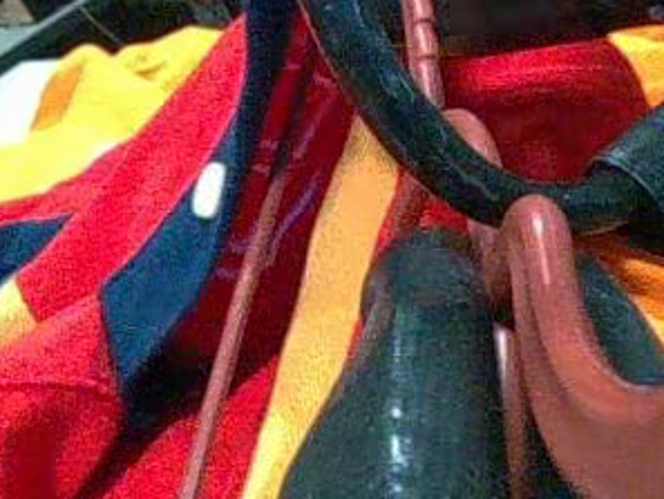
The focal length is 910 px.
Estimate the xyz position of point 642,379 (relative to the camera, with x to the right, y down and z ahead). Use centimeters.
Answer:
(2.3, 1.0, 6.6)

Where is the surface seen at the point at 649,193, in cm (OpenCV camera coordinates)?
(3.6, -0.6, 9.8)

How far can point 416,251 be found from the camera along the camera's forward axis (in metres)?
0.085

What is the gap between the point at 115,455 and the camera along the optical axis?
22.3 cm

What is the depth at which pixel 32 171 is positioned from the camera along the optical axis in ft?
1.642

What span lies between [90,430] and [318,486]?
0.516 ft

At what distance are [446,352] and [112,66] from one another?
0.523 metres

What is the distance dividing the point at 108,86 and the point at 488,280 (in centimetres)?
49.7

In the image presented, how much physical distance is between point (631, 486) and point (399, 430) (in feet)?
0.052

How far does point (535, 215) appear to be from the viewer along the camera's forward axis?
0.077 m

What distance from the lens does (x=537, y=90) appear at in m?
0.180

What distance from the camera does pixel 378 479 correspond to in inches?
2.40

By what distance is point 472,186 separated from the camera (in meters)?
0.091

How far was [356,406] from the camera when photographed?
0.221ft
